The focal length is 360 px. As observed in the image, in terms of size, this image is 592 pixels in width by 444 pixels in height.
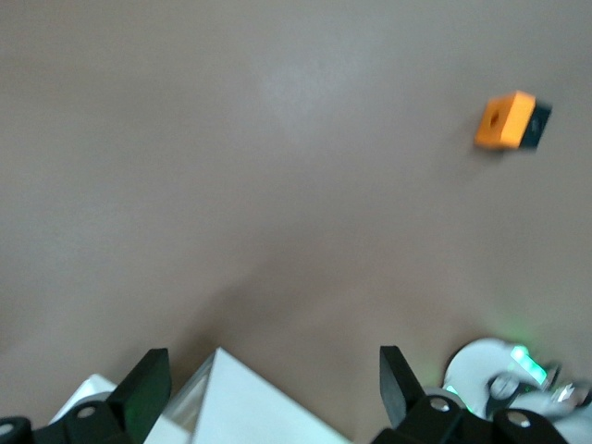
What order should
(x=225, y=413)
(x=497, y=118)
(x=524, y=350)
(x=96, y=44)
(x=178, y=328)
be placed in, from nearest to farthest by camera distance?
(x=225, y=413) → (x=96, y=44) → (x=497, y=118) → (x=178, y=328) → (x=524, y=350)

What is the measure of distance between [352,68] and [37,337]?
706mm

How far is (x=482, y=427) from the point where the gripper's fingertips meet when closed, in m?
0.09

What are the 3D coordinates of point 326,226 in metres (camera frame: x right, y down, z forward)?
(0.048, 0.005, 0.628)

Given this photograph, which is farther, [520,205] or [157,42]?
[520,205]

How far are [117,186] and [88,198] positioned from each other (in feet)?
0.17

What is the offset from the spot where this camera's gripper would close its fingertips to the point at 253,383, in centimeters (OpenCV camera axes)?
(-6.8, 22.3, 46.6)

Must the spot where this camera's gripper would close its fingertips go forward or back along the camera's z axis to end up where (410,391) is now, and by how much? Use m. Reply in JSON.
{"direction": "back", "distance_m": 0.049}

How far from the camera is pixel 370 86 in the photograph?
0.59 meters

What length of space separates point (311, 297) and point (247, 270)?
0.12 meters

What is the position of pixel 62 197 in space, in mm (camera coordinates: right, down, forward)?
(-385, -42, 579)

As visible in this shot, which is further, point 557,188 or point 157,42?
point 557,188

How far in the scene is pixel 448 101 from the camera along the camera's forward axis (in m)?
0.61

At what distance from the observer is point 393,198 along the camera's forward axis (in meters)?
0.63

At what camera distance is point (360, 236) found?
0.64 meters

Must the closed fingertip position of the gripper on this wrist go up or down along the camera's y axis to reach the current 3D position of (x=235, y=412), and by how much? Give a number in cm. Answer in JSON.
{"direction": "down", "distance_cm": 21.8}

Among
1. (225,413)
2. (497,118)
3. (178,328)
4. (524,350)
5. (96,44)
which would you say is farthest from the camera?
(524,350)

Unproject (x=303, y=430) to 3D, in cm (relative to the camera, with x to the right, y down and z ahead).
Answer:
(0.9, 35.6, 61.1)

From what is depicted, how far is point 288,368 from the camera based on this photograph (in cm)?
67.0

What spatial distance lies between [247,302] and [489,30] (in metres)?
0.62

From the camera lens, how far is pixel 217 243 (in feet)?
2.02

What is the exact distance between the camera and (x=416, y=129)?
2.003 ft

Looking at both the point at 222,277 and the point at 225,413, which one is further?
the point at 222,277

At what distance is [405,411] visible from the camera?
0.11 meters

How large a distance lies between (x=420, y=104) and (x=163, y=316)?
577 millimetres

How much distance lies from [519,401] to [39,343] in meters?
0.80

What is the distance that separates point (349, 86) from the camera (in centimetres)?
58.8
